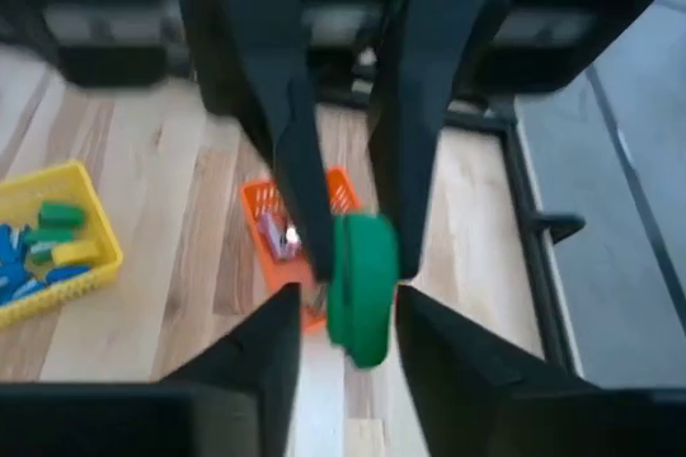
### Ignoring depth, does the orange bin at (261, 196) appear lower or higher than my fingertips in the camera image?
higher

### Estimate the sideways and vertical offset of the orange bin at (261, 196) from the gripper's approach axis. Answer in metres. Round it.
0.06 m left, then 0.06 m down

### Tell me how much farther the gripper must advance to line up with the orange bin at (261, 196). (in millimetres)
305 mm

